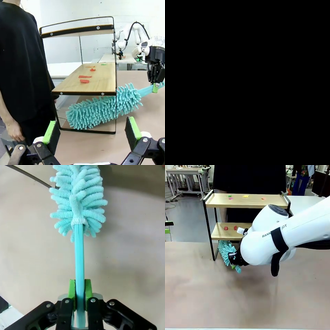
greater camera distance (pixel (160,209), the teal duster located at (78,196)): Pixel (160,209)
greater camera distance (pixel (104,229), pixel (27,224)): Pixel (27,224)
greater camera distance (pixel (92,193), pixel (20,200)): Pixel (20,200)
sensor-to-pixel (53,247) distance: 29.9 cm
